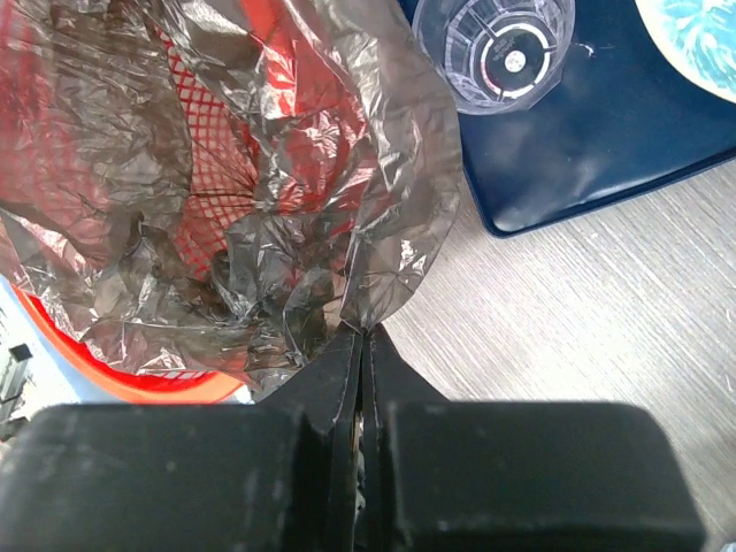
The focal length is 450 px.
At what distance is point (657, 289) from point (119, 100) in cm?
34.5

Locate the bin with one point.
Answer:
(104, 362)

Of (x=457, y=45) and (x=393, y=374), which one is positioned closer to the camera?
(x=393, y=374)

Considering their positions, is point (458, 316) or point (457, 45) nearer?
point (457, 45)

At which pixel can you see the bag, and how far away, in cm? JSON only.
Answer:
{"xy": [276, 161], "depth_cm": 18.4}

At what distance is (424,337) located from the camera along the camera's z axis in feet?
1.312

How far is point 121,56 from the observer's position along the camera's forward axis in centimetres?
21.8

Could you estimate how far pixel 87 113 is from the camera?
8.49 inches

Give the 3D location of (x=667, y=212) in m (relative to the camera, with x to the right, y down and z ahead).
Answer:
(0.194, -0.041, 0.290)

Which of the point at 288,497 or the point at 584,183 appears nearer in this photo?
the point at 288,497

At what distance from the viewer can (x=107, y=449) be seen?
3.2 cm

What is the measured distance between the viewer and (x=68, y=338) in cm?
26.3

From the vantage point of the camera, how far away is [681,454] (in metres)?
0.324

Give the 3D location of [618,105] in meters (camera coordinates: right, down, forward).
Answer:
(0.160, -0.109, 0.287)

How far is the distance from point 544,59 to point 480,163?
0.262 feet

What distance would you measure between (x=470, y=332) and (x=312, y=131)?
9.89 inches

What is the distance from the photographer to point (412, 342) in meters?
0.407

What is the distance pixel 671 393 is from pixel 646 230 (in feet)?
0.392

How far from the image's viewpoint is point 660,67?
0.272 m
